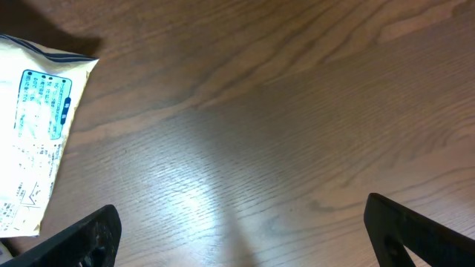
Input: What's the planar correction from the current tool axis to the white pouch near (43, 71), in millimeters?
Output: The gripper should go 158 millimeters left and 36 millimeters up.
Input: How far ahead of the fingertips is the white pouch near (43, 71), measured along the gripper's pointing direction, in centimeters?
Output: That'd be 12.5 centimeters.
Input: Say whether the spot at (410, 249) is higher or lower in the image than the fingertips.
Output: The spot at (410, 249) is lower in the image.
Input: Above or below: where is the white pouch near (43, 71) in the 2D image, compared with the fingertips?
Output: In the 2D image, the white pouch near (43, 71) is above the fingertips.
